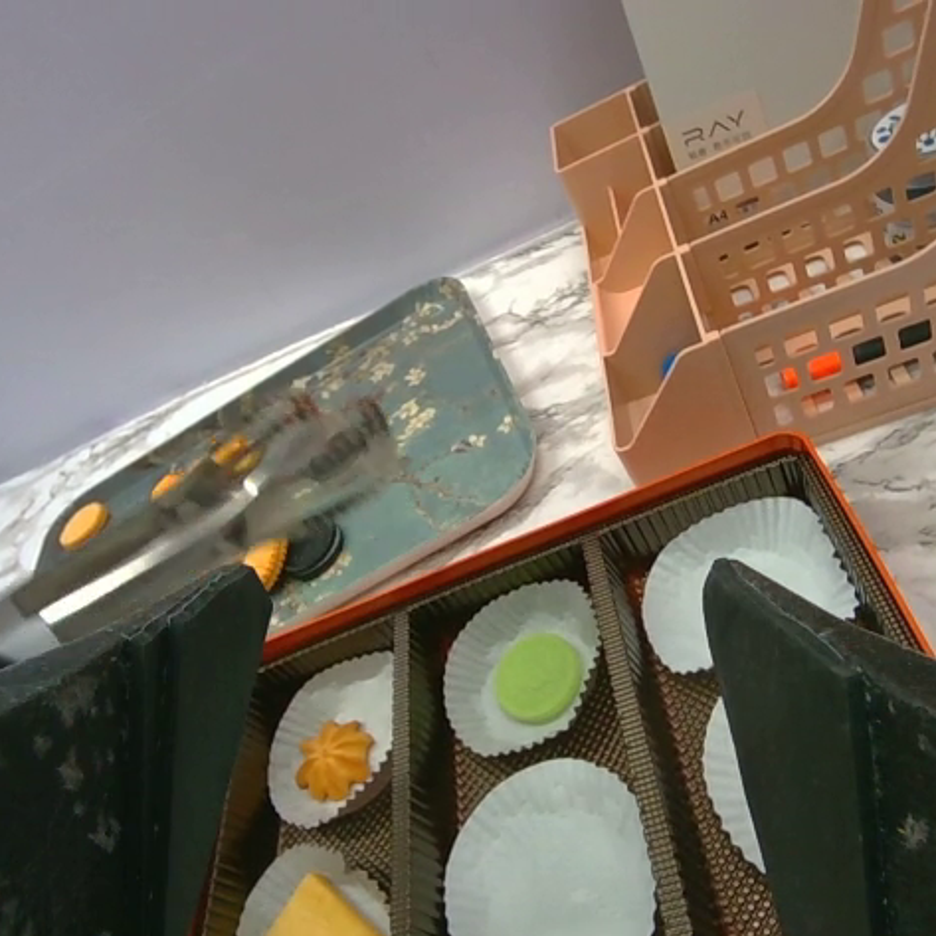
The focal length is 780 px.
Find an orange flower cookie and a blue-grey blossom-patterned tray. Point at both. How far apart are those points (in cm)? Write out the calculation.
Orange flower cookie: pixel (335, 756), depth: about 38.9 cm
Blue-grey blossom-patterned tray: pixel (424, 357), depth: about 62.9 cm
Offset in the image plane: about 24.0 cm
Depth offset = 62.9 - 38.9 = 24.0 cm
Total distance = sqrt(offset in the image plane^2 + depth offset^2) = sqrt(24.0^2 + 24.0^2) = 33.9 cm
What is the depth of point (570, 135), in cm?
59.0
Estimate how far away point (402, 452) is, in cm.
55.7
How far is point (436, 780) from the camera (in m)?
0.348
